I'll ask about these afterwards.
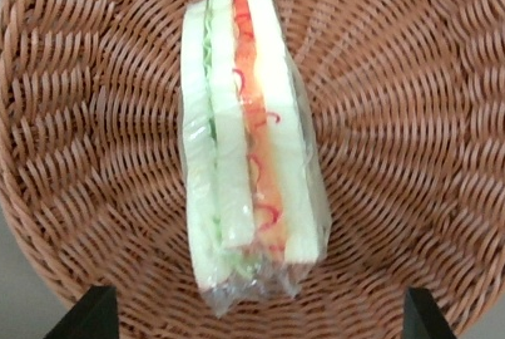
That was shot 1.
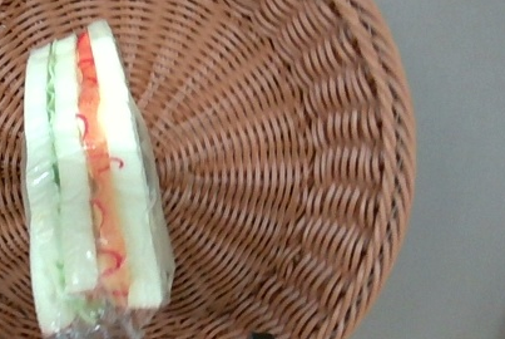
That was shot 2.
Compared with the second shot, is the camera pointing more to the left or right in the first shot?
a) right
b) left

b

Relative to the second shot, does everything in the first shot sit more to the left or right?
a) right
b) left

a

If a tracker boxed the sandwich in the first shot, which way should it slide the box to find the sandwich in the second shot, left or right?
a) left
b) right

a

